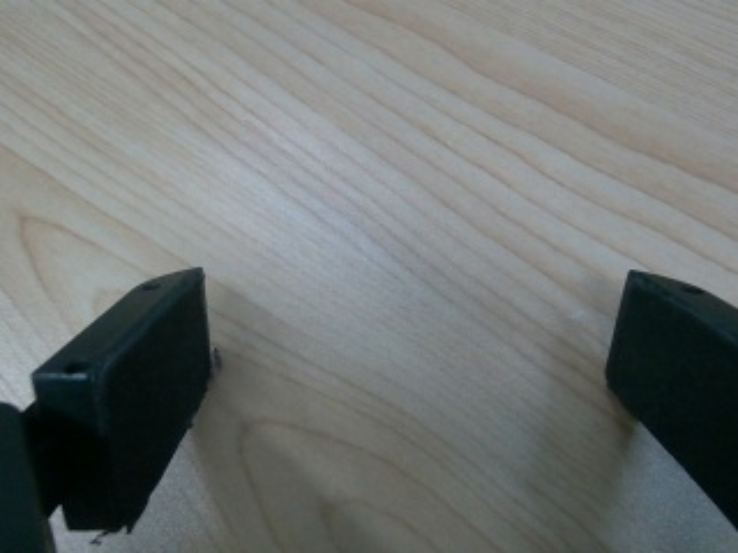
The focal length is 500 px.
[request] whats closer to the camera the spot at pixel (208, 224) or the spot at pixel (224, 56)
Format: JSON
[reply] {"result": "spot at pixel (208, 224)"}
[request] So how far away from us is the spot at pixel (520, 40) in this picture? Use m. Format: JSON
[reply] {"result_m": 0.148}
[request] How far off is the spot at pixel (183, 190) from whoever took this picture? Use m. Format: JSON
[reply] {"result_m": 0.121}
